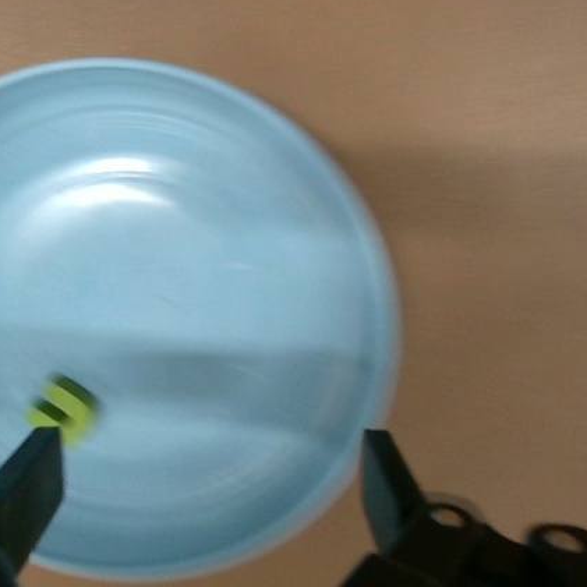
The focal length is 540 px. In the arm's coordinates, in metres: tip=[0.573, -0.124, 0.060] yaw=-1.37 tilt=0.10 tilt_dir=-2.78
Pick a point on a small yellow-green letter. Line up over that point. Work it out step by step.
Small yellow-green letter: at (62, 410)
Going straight down, the gripper lands at: (218, 382)
Error right in the image ~ -0.064 m
Error up in the image ~ -0.010 m
Image right, in the arm's axes = (cos(yaw), sin(yaw)) = (cos(-1.37), sin(-1.37)) = (0.199, -0.980)
Image up, in the arm's axes = (-sin(yaw), cos(yaw)) = (0.980, 0.199)
Move = error right * image right + error up * image up = -0.064 * (0.199, -0.980) + (-0.010) * (0.980, 0.199) = (-0.023, 0.061) m
Goal = tip + move = (0.573, -0.124) + (-0.023, 0.061) = (0.550, -0.063) m
Length of the move = sqrt((-0.023)**2 + 0.061**2) = 0.065 m
Lined up to begin with (within 0.02 m)? 0.065 >= 0.02, so no
